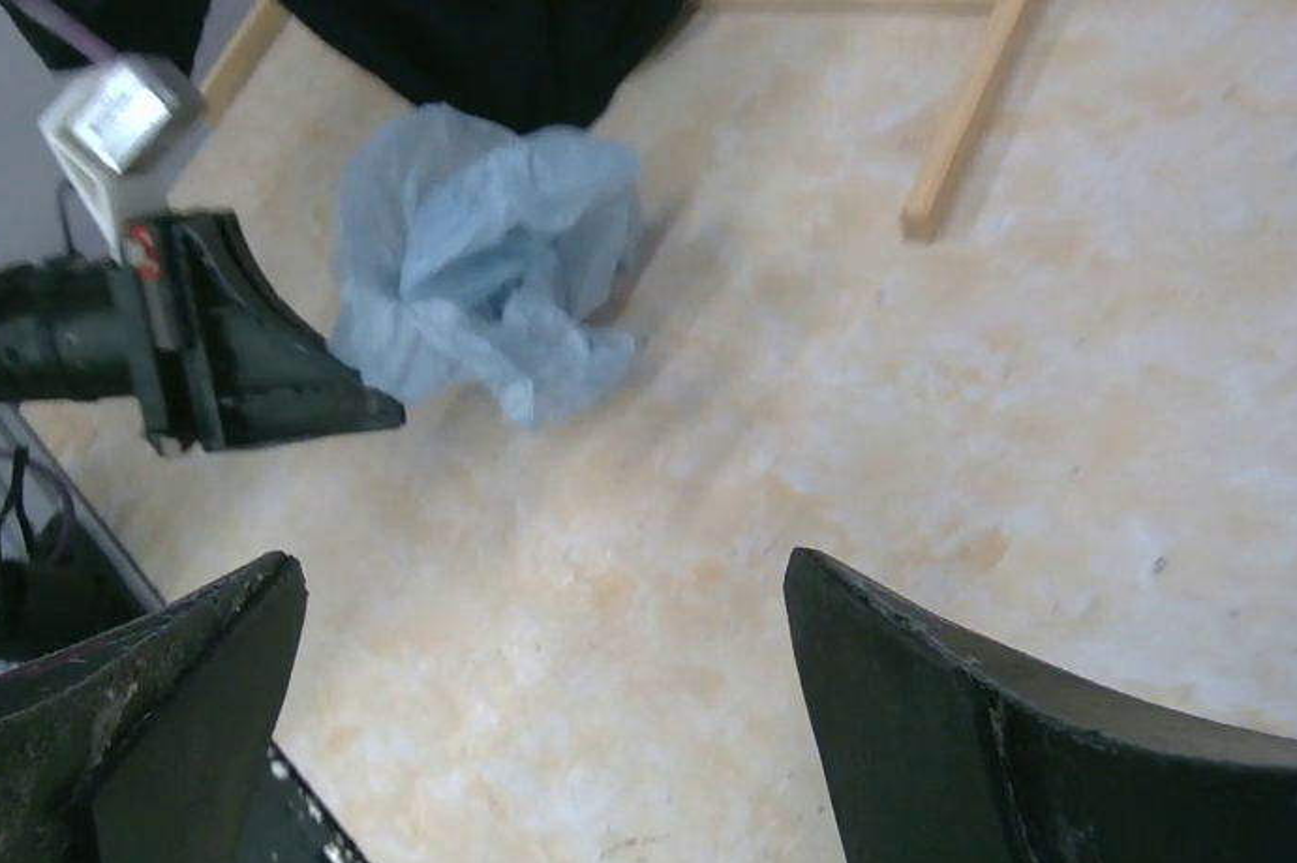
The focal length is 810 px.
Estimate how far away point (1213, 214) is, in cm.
32.2
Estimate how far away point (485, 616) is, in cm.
41.1
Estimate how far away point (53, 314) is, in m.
0.327
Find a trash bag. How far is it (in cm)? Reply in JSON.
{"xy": [490, 216], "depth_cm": 34.0}
